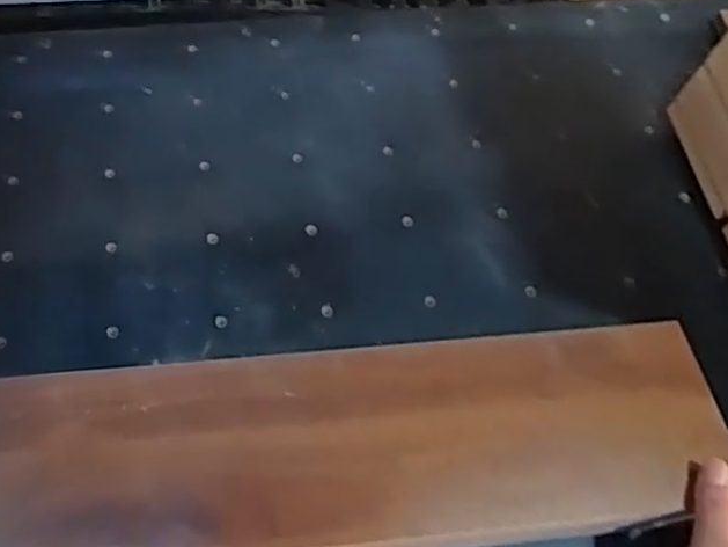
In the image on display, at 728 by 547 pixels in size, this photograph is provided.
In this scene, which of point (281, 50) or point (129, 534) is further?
point (281, 50)

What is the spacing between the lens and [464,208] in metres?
0.633

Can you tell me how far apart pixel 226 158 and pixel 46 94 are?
18.5cm

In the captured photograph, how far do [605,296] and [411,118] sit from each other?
0.745ft

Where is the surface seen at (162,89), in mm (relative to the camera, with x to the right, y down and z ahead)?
(-191, -174, 643)

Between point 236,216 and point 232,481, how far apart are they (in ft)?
0.791

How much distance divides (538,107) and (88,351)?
1.530 ft

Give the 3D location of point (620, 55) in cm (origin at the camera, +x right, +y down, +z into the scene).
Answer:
(25.3, -22.2, 75.7)

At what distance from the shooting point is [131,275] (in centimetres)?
54.6

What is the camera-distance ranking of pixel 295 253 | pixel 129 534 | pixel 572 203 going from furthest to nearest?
pixel 572 203, pixel 295 253, pixel 129 534

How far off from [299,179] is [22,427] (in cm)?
31.1

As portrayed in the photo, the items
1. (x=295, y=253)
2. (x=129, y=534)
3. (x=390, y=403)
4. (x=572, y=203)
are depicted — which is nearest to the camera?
(x=129, y=534)

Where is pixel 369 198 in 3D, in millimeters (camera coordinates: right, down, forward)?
(2, -65, 621)

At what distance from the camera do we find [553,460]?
1.536 ft

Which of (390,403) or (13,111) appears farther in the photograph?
(13,111)

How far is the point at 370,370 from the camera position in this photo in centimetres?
47.0

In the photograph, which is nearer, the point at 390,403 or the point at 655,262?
the point at 390,403

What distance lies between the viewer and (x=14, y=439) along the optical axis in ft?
1.350

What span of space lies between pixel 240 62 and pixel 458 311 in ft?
1.044

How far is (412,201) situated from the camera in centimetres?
62.6

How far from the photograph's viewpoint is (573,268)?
61.6cm

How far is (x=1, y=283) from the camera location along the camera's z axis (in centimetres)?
52.7

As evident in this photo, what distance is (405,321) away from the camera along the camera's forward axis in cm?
56.9
